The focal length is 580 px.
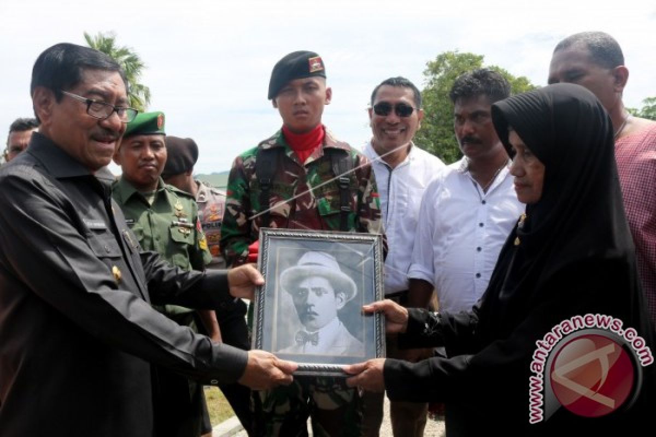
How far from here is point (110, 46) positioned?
2980 cm

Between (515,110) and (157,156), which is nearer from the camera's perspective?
(515,110)

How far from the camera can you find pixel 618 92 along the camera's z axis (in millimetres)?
3793

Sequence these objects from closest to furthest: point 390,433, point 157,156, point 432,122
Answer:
point 157,156
point 390,433
point 432,122

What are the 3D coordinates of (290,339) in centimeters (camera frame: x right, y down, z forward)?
(-21, 67, 320)

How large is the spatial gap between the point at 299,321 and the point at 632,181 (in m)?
2.07

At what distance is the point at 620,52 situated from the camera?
3.80m

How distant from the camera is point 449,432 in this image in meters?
3.34

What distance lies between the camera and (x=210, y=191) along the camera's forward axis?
22.9ft

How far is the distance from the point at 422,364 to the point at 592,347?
82cm

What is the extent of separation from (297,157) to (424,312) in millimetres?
1427

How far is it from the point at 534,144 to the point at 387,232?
223cm

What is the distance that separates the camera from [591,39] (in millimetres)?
3791

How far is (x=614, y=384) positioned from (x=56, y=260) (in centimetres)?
251

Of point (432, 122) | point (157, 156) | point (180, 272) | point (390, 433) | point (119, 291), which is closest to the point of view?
point (119, 291)

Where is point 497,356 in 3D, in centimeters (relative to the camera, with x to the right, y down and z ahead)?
(80, 65, 273)

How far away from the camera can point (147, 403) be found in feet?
9.15

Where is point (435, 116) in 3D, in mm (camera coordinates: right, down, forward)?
(4175, -3962, 22609)

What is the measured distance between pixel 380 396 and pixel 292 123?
237 centimetres

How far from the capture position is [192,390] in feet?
13.1

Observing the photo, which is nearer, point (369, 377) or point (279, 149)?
point (369, 377)

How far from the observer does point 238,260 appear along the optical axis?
4.05m
